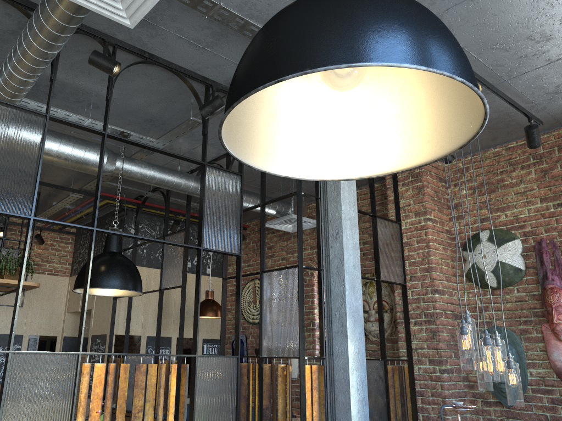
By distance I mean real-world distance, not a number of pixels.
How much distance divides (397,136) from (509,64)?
2607mm

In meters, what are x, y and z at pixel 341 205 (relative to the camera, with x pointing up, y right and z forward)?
(0.04, 0.47, 3.86)

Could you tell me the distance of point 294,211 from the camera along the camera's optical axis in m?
5.51

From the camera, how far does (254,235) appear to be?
697 cm

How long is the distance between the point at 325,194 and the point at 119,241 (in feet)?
5.54

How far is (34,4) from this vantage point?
242 cm

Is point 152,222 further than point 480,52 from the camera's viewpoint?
Yes

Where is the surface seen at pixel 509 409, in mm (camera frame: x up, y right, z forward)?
(-1618, 1850, 4174)

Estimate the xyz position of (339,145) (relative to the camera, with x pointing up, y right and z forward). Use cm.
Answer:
(17, 15, 127)

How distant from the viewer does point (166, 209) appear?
5.40 metres

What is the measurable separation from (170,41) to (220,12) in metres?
0.58

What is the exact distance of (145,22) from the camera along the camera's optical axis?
2816 millimetres

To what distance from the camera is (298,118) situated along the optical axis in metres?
1.25

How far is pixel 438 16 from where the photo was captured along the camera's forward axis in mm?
2876

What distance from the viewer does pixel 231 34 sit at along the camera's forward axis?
2.96 metres

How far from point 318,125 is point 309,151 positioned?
2.9 inches

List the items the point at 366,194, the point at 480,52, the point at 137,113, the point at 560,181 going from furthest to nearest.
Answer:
the point at 366,194 → the point at 560,181 → the point at 137,113 → the point at 480,52

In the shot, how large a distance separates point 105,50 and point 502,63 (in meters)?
2.58

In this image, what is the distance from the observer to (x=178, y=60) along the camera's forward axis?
10.5 ft

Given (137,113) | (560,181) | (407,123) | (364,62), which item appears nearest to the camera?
(364,62)

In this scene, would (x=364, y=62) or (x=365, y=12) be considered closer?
(x=364, y=62)

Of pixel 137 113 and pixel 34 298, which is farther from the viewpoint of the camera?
pixel 34 298

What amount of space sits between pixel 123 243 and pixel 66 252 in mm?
1689
